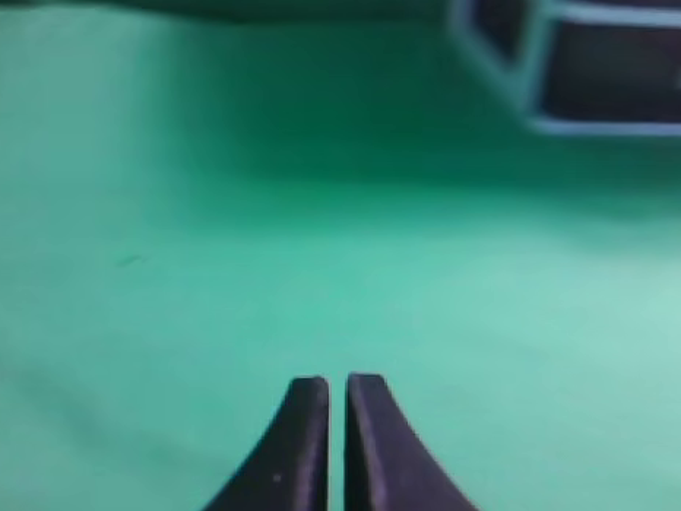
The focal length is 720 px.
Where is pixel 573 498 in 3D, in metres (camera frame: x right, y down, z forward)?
(0.096, 0.100, 0.302)

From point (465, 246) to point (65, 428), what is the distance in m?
0.254

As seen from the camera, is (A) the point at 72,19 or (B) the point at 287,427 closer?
(B) the point at 287,427

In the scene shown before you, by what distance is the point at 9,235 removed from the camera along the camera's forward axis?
405 millimetres

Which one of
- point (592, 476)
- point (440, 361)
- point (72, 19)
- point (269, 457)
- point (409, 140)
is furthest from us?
point (72, 19)

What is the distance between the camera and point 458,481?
0.992 ft

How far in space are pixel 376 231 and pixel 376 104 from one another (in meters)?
0.193

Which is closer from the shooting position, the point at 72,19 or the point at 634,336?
the point at 634,336

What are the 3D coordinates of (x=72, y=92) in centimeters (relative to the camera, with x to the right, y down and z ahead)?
(-20.9, -12.7, 55.7)

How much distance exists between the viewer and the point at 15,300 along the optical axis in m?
0.362

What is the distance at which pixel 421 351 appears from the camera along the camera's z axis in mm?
364

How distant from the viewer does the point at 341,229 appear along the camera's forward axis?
17.59 inches

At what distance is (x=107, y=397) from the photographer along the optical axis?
12.53 inches

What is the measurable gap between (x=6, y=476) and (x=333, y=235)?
0.225m

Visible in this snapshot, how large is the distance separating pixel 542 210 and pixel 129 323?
0.937ft

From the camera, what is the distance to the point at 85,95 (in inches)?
21.93

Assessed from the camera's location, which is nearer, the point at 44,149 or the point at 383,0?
the point at 44,149

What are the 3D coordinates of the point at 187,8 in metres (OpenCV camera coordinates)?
(-0.148, -0.241, 0.694)

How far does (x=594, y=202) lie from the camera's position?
51.0cm

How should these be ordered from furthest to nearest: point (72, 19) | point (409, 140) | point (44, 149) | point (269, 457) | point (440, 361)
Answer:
point (72, 19) > point (409, 140) > point (44, 149) > point (440, 361) > point (269, 457)

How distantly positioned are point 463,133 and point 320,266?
0.225 meters

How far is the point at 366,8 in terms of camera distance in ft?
2.415

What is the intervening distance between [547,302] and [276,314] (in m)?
0.153
